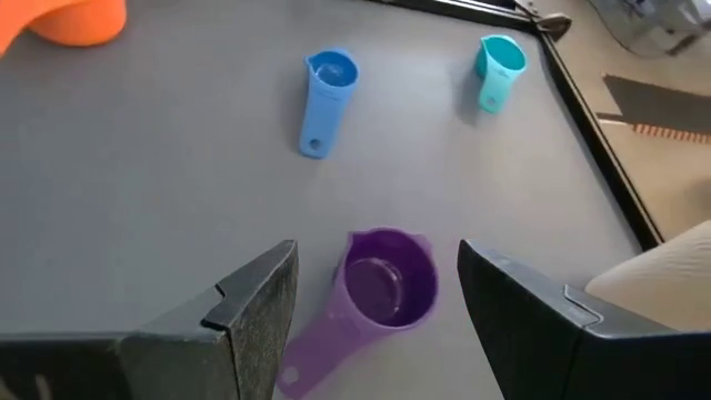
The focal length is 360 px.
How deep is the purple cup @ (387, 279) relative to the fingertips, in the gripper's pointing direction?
15.8 centimeters
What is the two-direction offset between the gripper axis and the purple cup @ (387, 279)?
right by 1.7 centimeters and down by 11.3 centimeters
